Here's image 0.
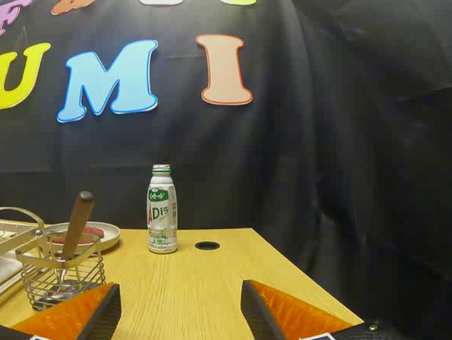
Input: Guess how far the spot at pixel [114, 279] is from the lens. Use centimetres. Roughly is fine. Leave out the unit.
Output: 32
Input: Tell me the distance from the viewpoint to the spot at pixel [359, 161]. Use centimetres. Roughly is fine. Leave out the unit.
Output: 63
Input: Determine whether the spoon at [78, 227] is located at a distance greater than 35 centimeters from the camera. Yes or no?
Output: no
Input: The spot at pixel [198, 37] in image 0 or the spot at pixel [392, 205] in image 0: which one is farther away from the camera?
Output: spot at pixel [198, 37] in image 0
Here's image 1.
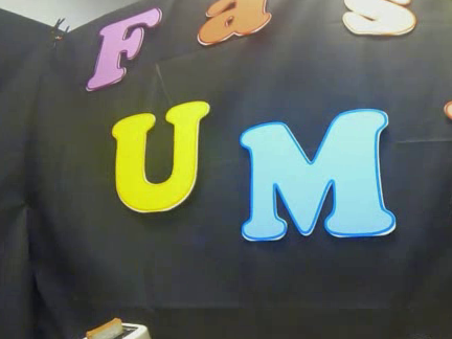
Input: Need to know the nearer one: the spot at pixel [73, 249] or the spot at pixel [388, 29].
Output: spot at pixel [388, 29]
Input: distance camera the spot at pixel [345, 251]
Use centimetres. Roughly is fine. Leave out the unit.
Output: 64
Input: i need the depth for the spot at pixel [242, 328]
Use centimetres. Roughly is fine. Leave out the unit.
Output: 72
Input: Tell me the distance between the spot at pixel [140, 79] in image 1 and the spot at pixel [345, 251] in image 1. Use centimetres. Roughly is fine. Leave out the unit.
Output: 80
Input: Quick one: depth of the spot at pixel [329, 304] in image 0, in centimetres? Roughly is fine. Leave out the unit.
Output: 24
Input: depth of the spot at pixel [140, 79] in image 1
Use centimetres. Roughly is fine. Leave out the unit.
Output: 99
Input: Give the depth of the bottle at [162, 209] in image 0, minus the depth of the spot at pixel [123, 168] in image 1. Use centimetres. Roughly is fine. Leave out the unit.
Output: -48
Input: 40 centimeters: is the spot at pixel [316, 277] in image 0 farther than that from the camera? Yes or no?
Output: yes
